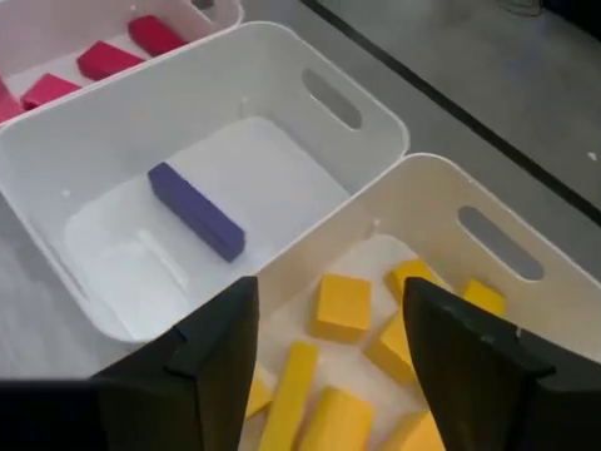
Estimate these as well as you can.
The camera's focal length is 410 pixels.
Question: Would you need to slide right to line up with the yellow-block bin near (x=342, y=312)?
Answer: Yes.

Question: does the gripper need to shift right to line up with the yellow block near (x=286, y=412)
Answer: No.

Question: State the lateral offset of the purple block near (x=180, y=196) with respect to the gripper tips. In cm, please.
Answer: 7.9 centimeters to the left.

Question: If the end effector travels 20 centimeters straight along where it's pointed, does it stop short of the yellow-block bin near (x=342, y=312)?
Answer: No.

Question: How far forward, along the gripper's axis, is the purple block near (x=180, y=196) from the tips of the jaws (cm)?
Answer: 15.3 centimeters.

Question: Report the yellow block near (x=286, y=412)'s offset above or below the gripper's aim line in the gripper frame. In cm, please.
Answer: 10.1 centimeters down.

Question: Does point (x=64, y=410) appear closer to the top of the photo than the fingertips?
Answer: No.

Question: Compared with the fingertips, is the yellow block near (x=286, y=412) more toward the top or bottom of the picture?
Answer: Bottom.

